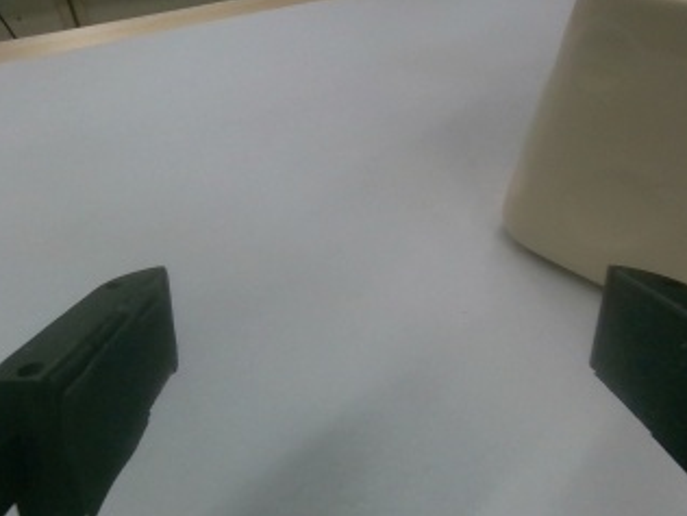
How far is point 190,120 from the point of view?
0.276 m

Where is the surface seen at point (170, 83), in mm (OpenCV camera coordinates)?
(-113, -114, 307)

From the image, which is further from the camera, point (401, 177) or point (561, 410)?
point (401, 177)

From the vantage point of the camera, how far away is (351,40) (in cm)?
37.2

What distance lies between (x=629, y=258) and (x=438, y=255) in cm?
7.3

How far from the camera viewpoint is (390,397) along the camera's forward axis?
0.529ft

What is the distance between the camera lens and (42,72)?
1.011ft

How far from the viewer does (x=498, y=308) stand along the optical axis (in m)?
0.191

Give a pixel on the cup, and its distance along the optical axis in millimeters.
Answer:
(659,136), 147 millimeters

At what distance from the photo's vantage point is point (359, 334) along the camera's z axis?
0.585 feet

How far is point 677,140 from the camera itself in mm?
144

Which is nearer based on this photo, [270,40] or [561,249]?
[561,249]

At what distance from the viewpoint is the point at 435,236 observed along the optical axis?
21.8cm

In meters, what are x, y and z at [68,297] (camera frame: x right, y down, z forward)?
(-0.107, 0.015, 0.182)

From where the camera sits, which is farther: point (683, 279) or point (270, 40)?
point (270, 40)

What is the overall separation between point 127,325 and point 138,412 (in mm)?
15

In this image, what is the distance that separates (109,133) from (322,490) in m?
0.223

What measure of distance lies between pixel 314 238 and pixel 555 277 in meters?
0.106
